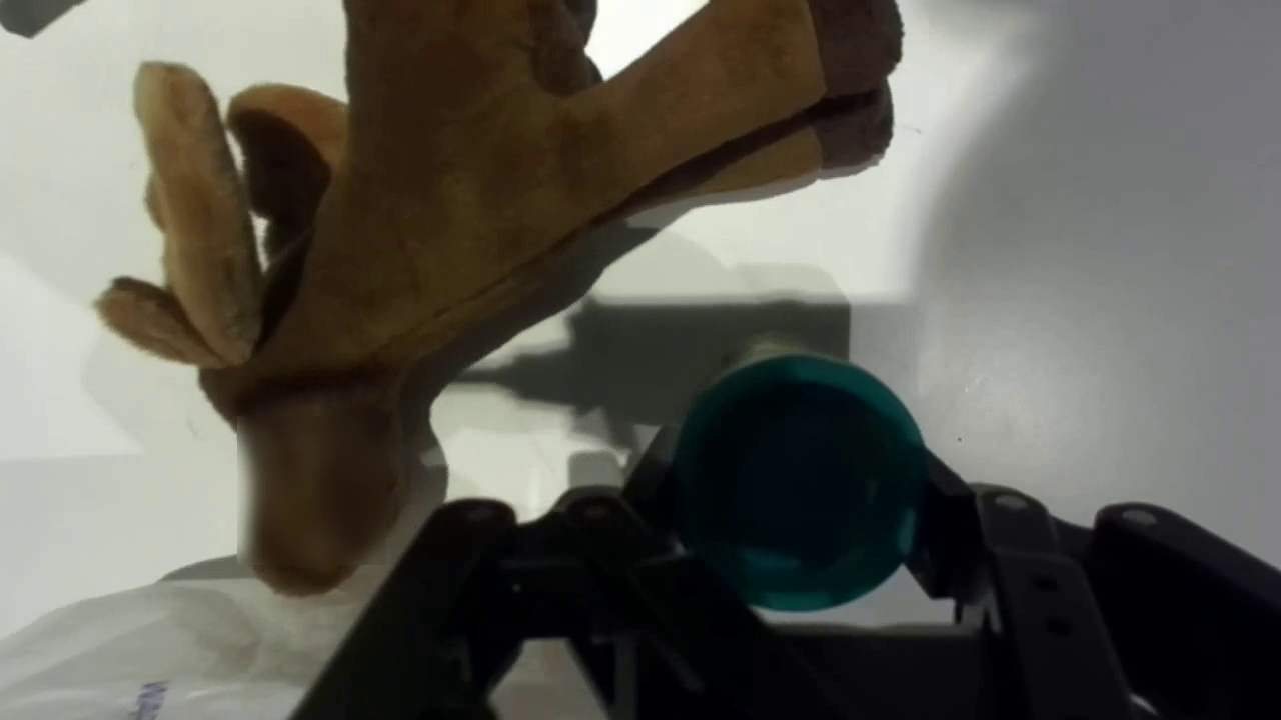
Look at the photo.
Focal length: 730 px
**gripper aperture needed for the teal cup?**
4.9 cm

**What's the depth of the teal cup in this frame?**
14.9 cm

